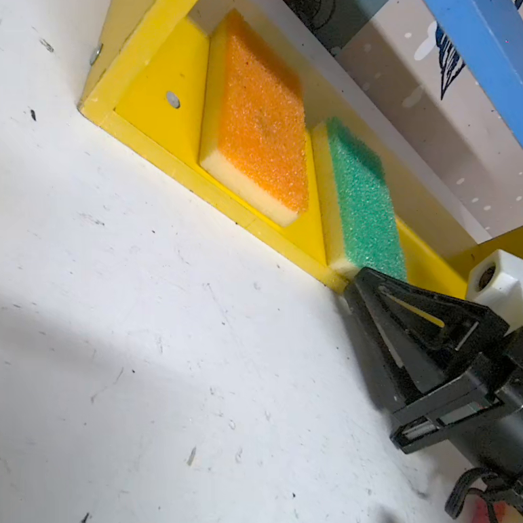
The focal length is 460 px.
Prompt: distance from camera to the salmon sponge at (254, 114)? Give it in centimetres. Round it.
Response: 26 cm from the camera.

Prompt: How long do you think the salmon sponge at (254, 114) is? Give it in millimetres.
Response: around 118 mm

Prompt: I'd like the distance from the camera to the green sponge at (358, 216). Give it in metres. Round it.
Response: Maybe 0.32 m.

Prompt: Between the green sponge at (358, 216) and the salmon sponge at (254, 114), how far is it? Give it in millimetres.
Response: Around 104 mm.

